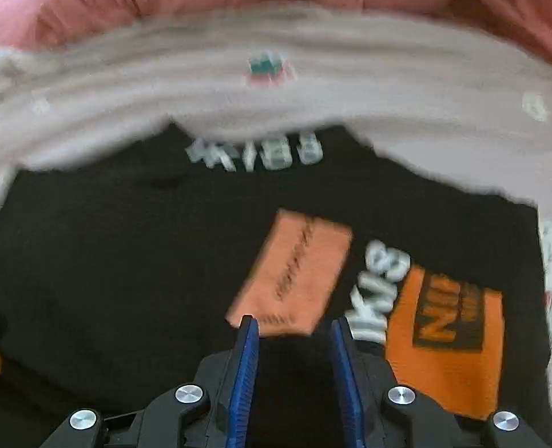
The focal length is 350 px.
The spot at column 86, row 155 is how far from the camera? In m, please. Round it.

Seen from the camera, the spot at column 86, row 155 lies at a depth of 0.27 meters.

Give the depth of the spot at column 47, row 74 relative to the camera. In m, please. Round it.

Seen from the camera, the spot at column 47, row 74 lies at a depth of 0.42 meters.

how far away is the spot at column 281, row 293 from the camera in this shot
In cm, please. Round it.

From the lens, the spot at column 281, row 293 is about 16 centimeters away.

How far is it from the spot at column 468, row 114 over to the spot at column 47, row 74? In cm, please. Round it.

The distance separating the spot at column 468, row 114 and the spot at column 47, row 74 is roughly 56 centimeters.

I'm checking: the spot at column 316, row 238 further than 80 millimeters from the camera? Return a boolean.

true

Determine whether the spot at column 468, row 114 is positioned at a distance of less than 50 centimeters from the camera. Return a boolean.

true

